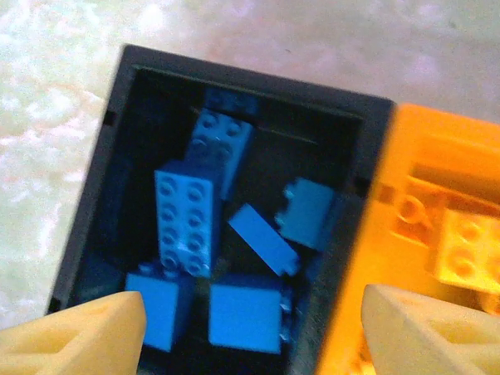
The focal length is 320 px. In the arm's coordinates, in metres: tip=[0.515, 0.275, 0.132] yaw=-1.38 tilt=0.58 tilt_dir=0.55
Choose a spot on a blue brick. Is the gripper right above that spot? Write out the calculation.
Blue brick: at (250, 226)
Spot straight below the gripper: (286, 259)
Error right in the image: about -0.018 m
Error up in the image: about 0.018 m
Image right, in the arm's axes = (cos(yaw), sin(yaw)) = (cos(-1.38), sin(-1.38)) = (0.190, -0.982)
Image up, in the arm's axes = (-sin(yaw), cos(yaw)) = (0.982, 0.190)
Move = error right * image right + error up * image up = -0.018 * (0.190, -0.982) + 0.018 * (0.982, 0.190) = (0.014, 0.021) m
Target = tip + move = (0.515, 0.275) + (0.014, 0.021) = (0.529, 0.296) m
Distance to move = sqrt(0.014^2 + 0.021^2) = 0.025 m
Lined up (within 0.02 m)? 0.025 >= 0.02, so no
